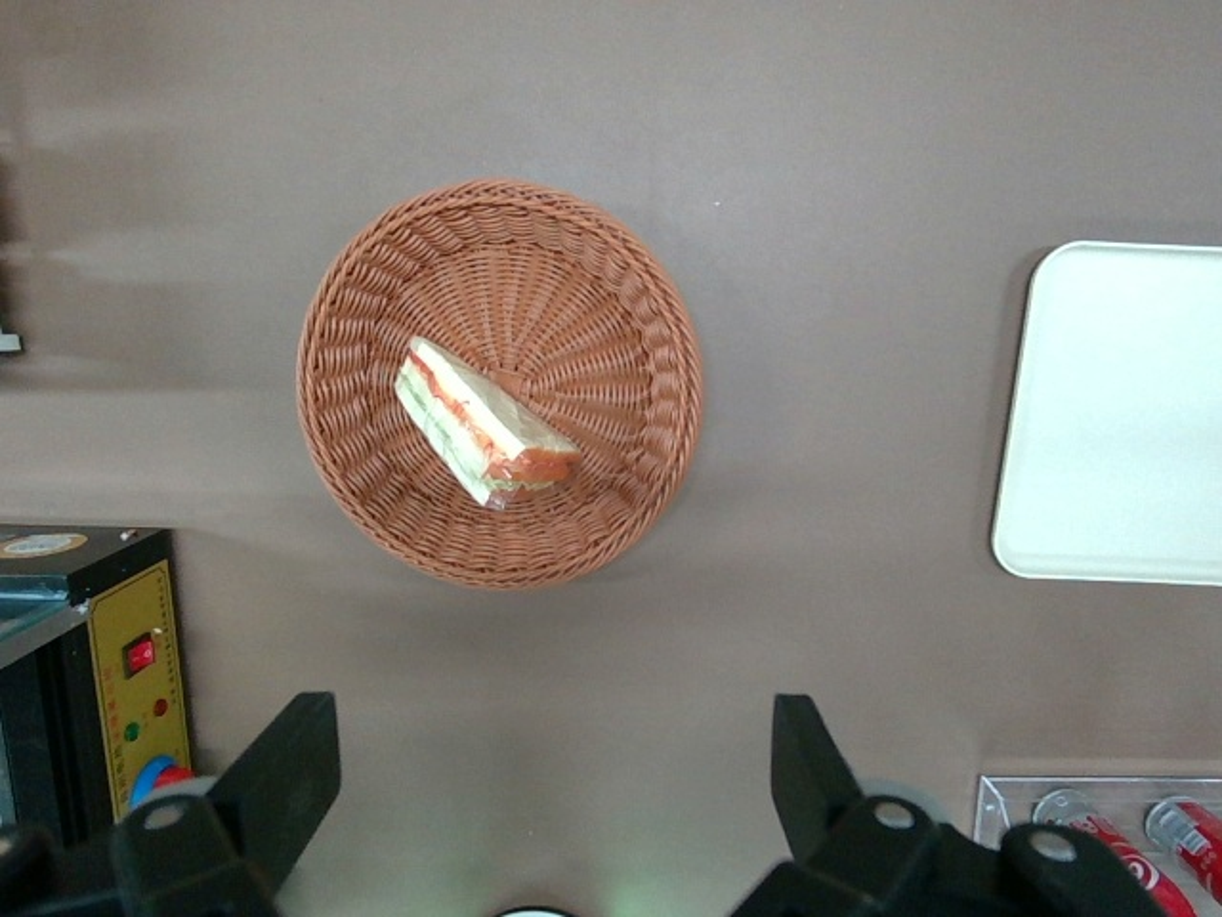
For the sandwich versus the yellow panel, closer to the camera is the sandwich.
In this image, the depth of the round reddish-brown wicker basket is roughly 553 millimeters.
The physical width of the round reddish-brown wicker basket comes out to 293 millimeters.
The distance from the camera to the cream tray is 582 millimeters.
